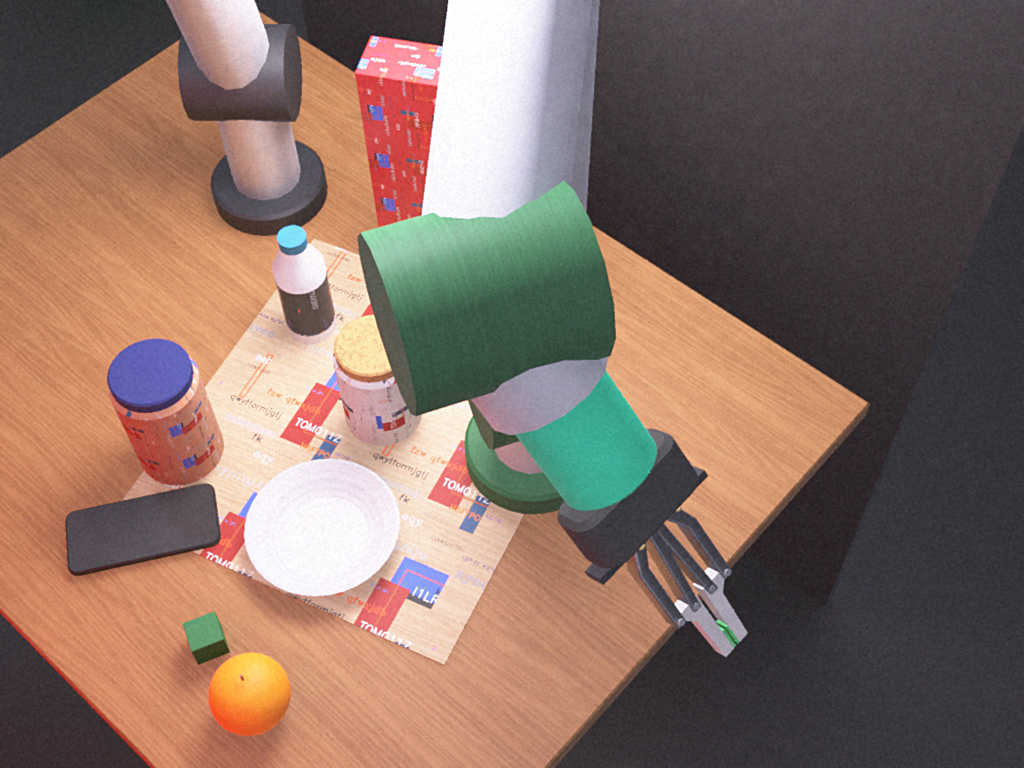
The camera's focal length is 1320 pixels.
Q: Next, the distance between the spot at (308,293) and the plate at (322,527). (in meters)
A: around 0.25 meters
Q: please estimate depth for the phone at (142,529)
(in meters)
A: around 1.33 meters
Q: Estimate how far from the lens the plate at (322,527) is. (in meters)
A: around 1.34 meters
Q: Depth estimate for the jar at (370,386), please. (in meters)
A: around 1.30 meters
